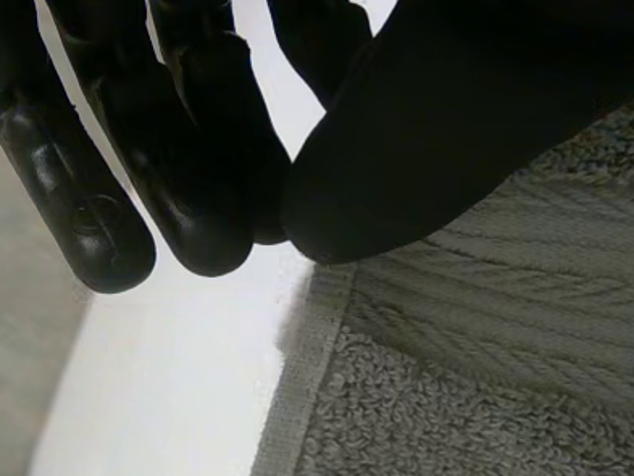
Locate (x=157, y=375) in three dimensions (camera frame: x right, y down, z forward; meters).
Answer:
(-0.117, 0.100, 0.451)

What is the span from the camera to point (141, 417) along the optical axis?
44.7 centimetres

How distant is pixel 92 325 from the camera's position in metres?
0.599

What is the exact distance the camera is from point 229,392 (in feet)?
1.197

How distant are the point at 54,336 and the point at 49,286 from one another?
0.052 metres

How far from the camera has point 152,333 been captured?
481mm

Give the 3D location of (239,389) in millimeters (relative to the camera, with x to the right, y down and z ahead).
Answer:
(-45, 87, 358)

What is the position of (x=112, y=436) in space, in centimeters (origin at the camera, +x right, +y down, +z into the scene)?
(-16.1, 15.6, 47.9)

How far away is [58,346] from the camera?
621 mm

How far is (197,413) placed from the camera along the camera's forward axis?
386mm

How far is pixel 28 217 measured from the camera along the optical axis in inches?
23.29

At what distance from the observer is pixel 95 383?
0.545m

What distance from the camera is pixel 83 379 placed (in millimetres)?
574
